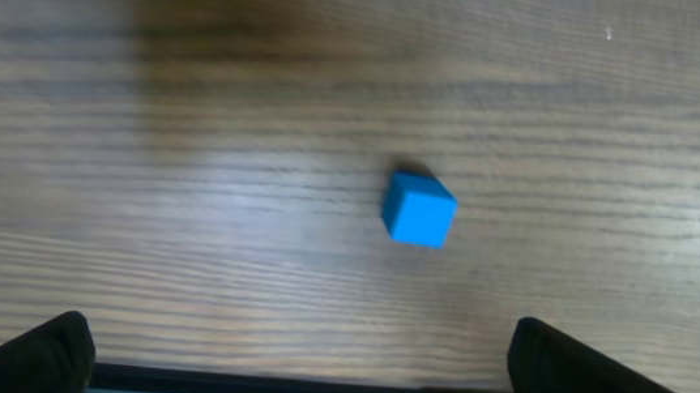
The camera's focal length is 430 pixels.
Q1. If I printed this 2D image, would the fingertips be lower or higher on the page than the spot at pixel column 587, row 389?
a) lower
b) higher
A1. b)

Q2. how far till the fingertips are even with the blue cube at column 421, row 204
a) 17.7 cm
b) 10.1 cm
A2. b)

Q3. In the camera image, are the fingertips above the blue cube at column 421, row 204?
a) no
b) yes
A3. a)

